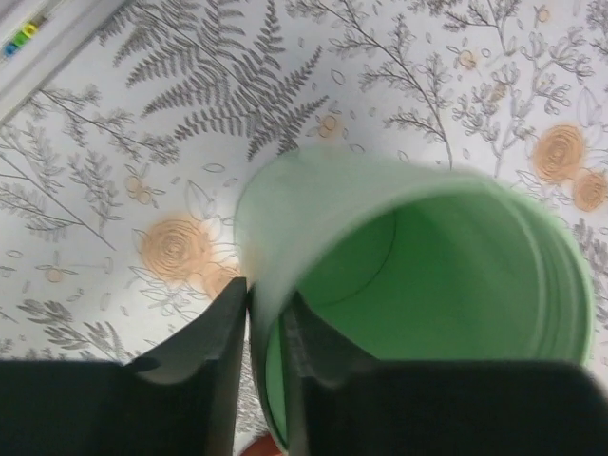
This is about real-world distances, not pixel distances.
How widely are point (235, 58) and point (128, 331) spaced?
184mm

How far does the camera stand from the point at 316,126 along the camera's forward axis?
0.252m

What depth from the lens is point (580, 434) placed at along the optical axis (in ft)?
0.105

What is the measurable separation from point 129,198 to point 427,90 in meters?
0.195

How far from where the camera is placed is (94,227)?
0.238 metres

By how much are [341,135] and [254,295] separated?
0.153m

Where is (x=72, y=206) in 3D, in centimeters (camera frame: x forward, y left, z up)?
(23.3, 13.9, 1.3)

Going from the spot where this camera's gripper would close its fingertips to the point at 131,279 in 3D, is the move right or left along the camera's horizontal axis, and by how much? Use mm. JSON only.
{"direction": "left", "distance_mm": 95}

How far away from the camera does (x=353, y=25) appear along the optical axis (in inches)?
9.54

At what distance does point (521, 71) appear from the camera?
0.272m

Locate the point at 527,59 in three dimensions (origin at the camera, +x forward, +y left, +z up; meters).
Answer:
(0.271, -0.141, 0.107)

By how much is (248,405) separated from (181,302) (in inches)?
3.67

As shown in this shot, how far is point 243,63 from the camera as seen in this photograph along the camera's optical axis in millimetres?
234

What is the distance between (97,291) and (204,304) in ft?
0.225

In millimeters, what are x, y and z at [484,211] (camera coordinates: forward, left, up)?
(191, -81, 7)

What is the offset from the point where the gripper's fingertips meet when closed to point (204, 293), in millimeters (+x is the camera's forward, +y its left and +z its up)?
(115, 50, -22)

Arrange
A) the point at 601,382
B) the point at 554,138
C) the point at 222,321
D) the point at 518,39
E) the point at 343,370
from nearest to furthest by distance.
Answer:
the point at 343,370 < the point at 222,321 < the point at 518,39 < the point at 554,138 < the point at 601,382

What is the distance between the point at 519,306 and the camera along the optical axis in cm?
17.6

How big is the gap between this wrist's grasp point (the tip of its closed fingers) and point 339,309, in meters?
0.112

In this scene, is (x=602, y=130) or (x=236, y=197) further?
(x=602, y=130)

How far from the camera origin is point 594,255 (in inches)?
12.63

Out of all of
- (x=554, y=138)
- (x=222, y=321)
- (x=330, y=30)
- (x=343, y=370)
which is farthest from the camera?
(x=554, y=138)

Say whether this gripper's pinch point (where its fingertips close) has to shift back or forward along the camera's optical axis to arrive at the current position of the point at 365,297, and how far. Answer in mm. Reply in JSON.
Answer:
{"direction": "forward", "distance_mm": 101}

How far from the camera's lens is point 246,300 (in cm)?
13.0

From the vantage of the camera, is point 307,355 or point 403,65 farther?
point 403,65

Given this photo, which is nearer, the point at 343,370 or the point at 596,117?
the point at 343,370

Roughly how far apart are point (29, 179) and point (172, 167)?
0.270 ft
